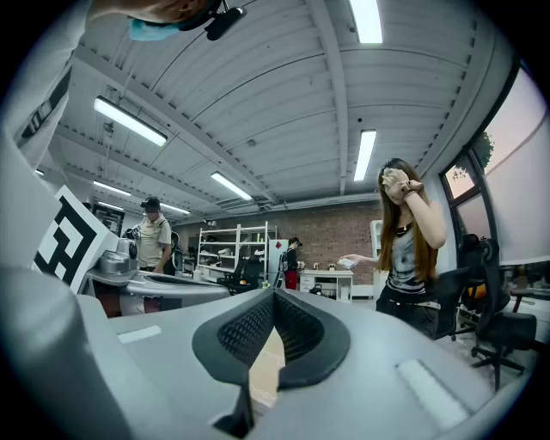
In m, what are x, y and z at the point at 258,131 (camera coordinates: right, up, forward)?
(-0.250, 1.381, 1.705)

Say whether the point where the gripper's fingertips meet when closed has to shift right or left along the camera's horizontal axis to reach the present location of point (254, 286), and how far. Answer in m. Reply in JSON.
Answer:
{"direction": "left", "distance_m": 0.428}

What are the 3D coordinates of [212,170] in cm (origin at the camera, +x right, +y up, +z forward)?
(-141.0, 119.1, 267.0)

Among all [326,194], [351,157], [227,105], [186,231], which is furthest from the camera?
[186,231]

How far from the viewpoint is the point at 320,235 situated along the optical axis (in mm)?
3333

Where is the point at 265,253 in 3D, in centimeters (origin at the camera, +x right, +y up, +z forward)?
(-22.6, -76.1, 323.4)

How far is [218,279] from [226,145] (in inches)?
118.56

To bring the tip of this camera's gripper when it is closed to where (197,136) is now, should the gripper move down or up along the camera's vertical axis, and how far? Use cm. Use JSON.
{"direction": "up", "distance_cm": 135.2}

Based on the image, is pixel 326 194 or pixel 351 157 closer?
pixel 351 157

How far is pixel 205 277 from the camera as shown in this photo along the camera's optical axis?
13.950 ft

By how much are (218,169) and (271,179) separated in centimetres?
124.0

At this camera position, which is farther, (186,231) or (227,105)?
(186,231)

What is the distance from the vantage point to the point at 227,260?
4.143m

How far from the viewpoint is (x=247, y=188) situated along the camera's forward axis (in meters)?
3.344

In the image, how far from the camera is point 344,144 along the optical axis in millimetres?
1610

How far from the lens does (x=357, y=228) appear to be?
296.1cm

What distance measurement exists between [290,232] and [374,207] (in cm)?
238.6

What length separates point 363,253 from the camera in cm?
277.2

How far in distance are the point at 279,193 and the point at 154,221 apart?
3.080 m

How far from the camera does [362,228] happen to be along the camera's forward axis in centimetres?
290.7

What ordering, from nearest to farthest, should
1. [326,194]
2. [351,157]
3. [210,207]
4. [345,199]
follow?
[351,157] → [345,199] → [326,194] → [210,207]

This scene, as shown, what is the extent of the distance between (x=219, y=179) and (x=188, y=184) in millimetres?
1568

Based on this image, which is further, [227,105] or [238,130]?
[238,130]

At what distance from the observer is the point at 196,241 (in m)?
5.079

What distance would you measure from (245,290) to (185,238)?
4.960 m

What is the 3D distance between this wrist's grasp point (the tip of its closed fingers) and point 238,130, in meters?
2.216

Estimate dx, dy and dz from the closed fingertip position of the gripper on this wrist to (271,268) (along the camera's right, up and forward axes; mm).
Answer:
(-66, -1080, 3027)
